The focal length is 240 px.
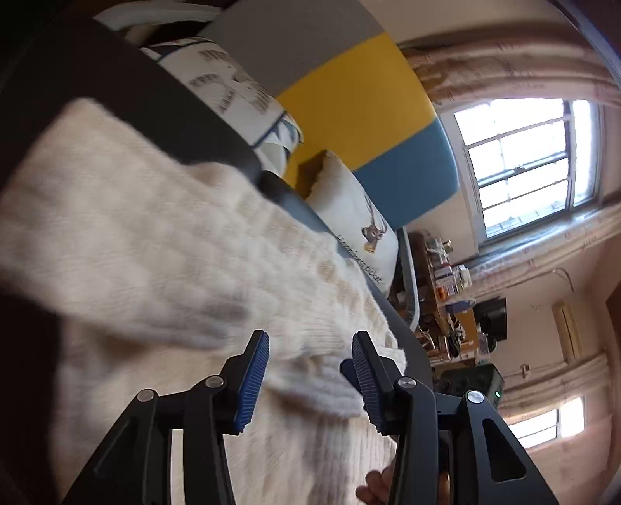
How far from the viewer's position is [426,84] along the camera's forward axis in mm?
615

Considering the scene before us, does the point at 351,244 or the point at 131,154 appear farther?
the point at 351,244

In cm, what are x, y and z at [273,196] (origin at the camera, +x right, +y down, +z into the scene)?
(-4.5, -9.4, 28.6)

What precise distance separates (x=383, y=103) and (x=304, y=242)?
663mm

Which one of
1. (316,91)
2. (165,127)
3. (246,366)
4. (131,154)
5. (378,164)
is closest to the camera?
(246,366)

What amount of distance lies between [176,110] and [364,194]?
0.670 m

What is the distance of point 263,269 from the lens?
20.2cm

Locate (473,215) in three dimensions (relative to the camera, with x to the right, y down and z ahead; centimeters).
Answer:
(106.0, -36.4, 124.7)

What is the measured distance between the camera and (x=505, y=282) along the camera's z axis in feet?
4.278

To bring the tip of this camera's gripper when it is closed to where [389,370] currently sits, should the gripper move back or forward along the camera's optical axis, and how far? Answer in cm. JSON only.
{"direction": "back", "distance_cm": 4.4}

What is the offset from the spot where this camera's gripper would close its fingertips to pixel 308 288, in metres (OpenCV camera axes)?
(0.000, -0.017, 0.125)

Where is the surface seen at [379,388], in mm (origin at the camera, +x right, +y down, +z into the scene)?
(25, 41, 75)

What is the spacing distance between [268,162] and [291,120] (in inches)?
8.29

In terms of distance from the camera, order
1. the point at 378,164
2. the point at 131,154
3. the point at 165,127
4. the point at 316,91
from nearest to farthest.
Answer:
the point at 131,154 → the point at 165,127 → the point at 316,91 → the point at 378,164

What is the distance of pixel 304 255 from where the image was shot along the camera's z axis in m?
0.262

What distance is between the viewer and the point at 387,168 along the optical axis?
78.6cm

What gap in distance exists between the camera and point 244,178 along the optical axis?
206 mm

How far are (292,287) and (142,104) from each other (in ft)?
0.821

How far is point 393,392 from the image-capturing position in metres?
0.071

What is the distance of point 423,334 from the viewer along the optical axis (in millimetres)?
1317

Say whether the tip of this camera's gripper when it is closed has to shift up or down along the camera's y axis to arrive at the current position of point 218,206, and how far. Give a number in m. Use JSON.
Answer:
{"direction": "up", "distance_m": 0.086}

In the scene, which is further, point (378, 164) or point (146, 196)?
point (378, 164)

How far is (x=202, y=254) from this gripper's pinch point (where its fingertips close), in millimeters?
91

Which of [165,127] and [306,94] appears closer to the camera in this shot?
[165,127]

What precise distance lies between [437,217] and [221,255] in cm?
141.1

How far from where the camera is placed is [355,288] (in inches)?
13.23

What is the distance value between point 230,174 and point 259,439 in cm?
21.5
